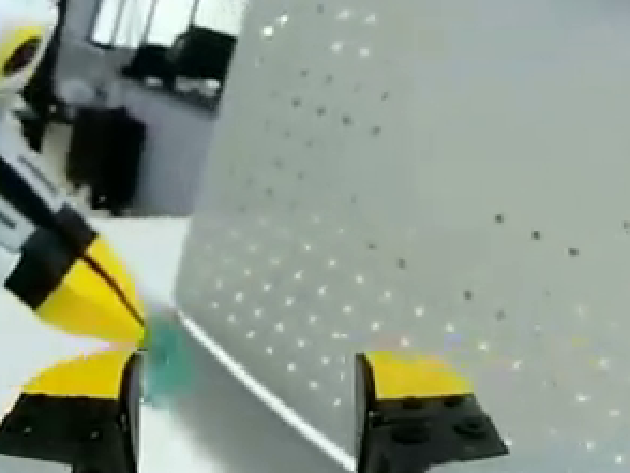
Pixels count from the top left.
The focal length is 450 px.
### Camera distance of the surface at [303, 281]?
36.0 centimetres

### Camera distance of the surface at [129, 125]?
241.8 centimetres

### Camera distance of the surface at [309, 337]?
36.0 centimetres

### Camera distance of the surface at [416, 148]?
29.2 centimetres

